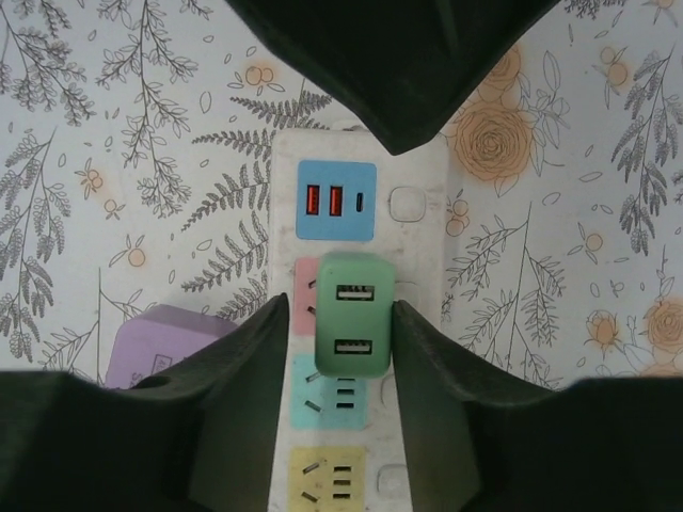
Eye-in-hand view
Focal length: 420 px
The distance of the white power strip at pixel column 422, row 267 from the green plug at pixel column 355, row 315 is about 59 mm.
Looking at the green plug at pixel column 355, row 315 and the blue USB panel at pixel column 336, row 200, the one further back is the blue USB panel.
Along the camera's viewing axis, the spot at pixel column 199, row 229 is 207 mm out.
